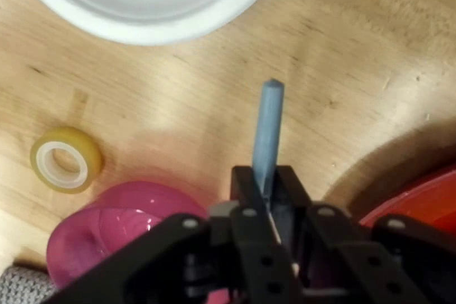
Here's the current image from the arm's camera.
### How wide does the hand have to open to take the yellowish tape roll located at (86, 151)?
4.4cm

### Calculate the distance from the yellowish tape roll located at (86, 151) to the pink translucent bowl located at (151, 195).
5.2cm

